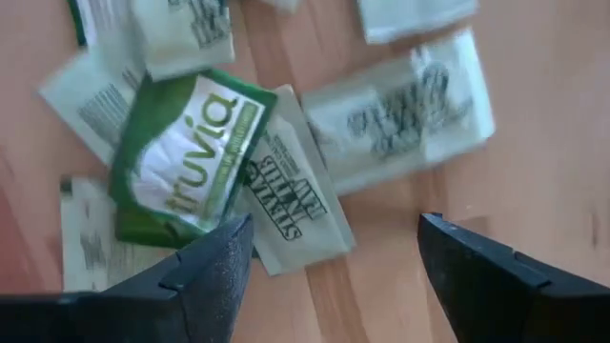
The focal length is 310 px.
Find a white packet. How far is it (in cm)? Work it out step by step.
Position in the image: (401, 117)
Endpoints: (319, 147), (485, 82)
Apparent size = sqrt((485 - 319)^2 + (147 - 82)^2) = 178 px
Actual size ≈ 5.6 cm
Depth = focal length * actual size / apparent size = 310 * 5.6 / 178 = 9.8 cm
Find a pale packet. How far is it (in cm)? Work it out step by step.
Position in the image: (183, 25)
Endpoints: (141, 41), (230, 23)
Apparent size = sqrt((230 - 141)^2 + (41 - 23)^2) = 91 px
Actual size ≈ 2.7 cm
Depth = focal length * actual size / apparent size = 310 * 2.7 / 91 = 9.2 cm
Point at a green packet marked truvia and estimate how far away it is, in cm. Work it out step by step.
Position in the image: (200, 113)
Endpoints: (147, 244), (217, 70)
Apparent size = sqrt((217 - 147)^2 + (244 - 70)^2) = 188 px
Actual size ≈ 6.4 cm
Depth = focal length * actual size / apparent size = 310 * 6.4 / 188 = 10.6 cm
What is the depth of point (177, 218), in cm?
10.3
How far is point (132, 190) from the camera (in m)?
0.098
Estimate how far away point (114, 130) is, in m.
0.098
